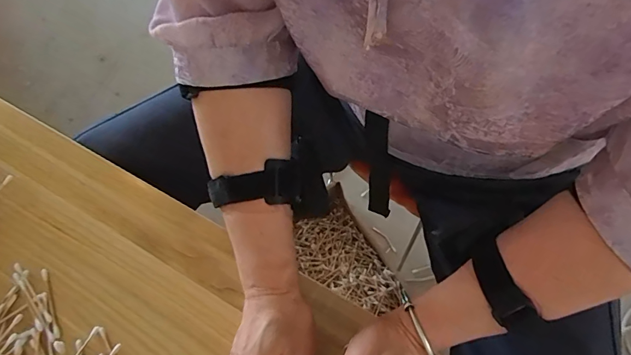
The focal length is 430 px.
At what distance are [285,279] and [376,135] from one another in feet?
0.595

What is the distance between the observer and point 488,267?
315 mm

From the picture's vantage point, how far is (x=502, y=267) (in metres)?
0.306

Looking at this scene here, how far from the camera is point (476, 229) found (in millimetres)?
345

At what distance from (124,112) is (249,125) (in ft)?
0.816

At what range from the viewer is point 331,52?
0.307m

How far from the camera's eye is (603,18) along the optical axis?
0.188 metres

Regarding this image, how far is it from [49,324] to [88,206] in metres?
0.121

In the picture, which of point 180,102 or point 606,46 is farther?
point 180,102

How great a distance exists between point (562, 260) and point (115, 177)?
419 millimetres

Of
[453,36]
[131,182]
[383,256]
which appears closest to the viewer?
[453,36]

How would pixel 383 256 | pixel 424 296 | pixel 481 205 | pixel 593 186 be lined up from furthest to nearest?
1. pixel 383 256
2. pixel 481 205
3. pixel 424 296
4. pixel 593 186

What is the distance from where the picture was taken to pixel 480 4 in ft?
0.627

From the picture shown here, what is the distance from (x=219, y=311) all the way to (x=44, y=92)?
1010 millimetres

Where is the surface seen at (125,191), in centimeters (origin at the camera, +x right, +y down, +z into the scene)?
(-20.0, 1.6, 44.5)

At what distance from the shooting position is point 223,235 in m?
0.420

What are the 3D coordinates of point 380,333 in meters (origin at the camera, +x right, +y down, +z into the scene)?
(0.048, 0.117, 0.312)

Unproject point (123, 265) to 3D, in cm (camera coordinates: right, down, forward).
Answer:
(-19.0, 8.8, 41.4)

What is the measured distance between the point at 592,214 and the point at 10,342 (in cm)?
48.1

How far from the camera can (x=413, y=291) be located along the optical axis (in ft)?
2.756

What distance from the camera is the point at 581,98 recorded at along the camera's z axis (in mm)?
222

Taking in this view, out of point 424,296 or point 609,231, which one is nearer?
point 609,231

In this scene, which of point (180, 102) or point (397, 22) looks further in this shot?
point (180, 102)
